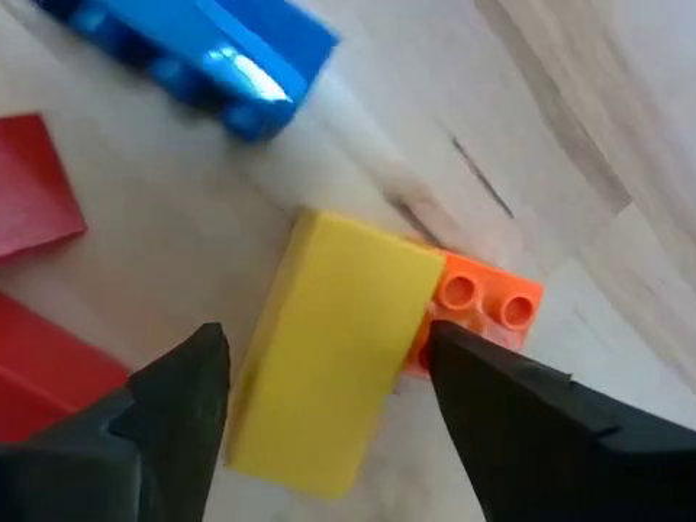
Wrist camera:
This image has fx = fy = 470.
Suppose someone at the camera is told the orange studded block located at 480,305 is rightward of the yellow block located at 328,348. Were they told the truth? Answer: Yes.
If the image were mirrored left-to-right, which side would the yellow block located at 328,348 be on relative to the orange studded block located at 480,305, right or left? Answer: Right.
